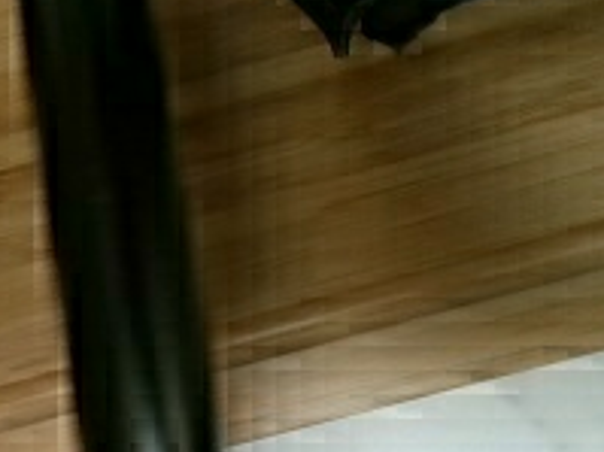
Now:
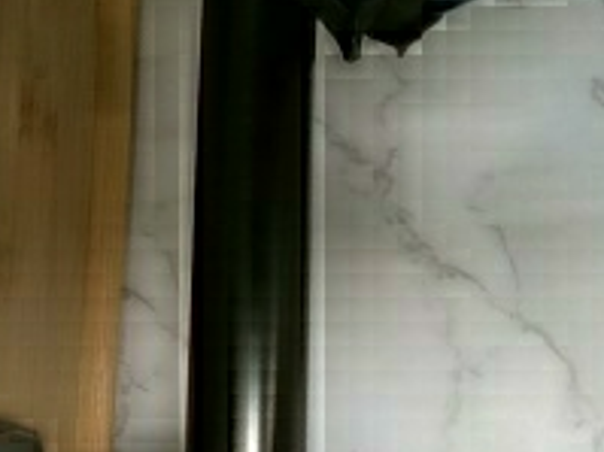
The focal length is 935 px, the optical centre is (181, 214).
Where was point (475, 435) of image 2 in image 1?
out of view
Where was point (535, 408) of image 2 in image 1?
out of view
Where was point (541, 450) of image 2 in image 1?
out of view
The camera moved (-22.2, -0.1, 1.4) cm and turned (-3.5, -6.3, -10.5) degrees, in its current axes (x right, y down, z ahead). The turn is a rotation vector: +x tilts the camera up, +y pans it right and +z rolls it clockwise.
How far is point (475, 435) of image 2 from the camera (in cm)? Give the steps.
Same point in image 1: out of view, so can't triangulate
Depth by eye ≈ 21.1 cm
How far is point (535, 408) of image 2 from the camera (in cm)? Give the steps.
Same point in image 1: out of view, so can't triangulate
Depth by eye ≈ 20.9 cm
